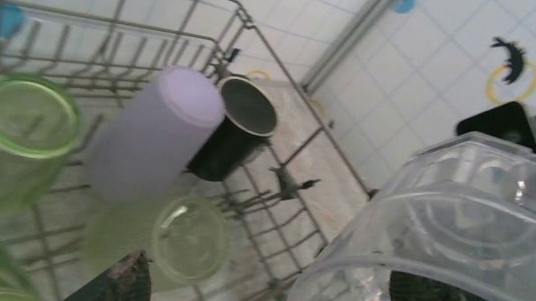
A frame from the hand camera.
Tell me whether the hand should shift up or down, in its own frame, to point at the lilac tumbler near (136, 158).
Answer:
down
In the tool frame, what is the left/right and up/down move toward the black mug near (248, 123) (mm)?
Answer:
left: 21 and down: 68
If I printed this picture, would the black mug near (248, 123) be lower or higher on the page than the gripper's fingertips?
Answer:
higher
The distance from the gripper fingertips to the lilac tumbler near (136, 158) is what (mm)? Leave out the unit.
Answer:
217
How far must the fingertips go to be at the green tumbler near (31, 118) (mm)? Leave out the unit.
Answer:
219
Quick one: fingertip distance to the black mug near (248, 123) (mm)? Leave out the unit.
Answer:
263
